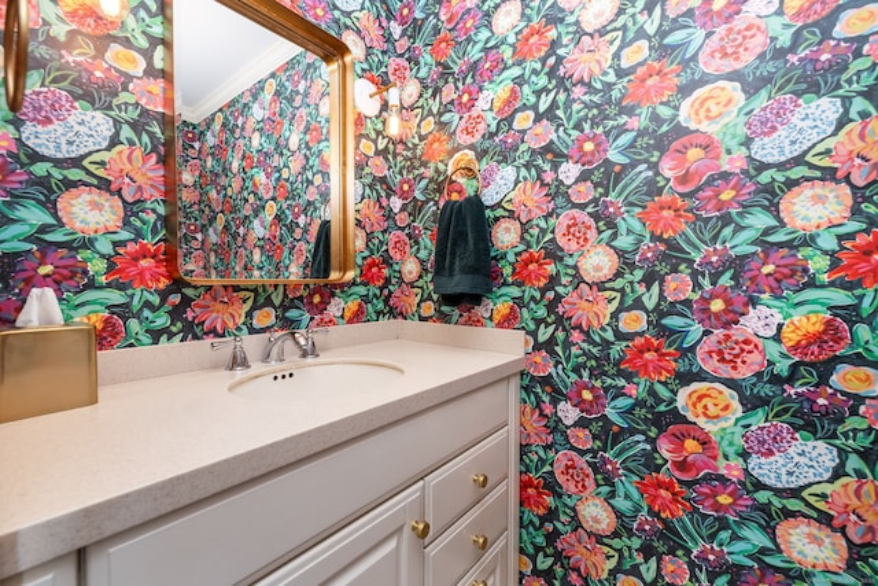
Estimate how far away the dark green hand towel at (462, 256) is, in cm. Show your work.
Edges: (463, 198), (463, 303)
Actual span ≈ 32.8 cm
Span in the image = 303 − 198 = 105 px
Focal length ≈ 380 px
Distance from the camera = focal length × actual span / span in the image = 380 × 32.8 / 105 = 118.7 cm
